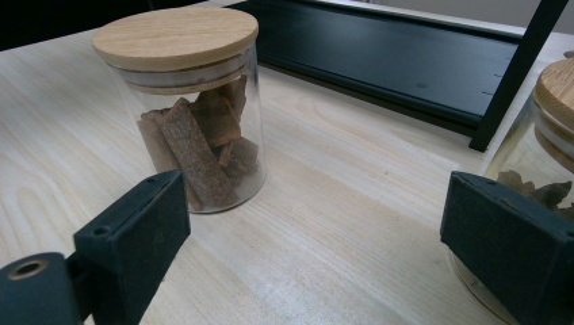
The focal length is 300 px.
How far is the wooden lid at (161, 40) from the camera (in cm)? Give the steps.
True span ≈ 6.1 cm
Edges: (95, 49), (258, 29)
Span in pixels = √((258 − 95)² + (49 − 29)²) = 164 px
Distance from the camera = focal length × true span ÷ span in pixels = 300 × 6.1 ÷ 164 = 11.2 cm
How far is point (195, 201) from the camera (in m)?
0.152
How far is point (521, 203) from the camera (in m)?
0.072
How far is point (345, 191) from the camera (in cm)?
17.0
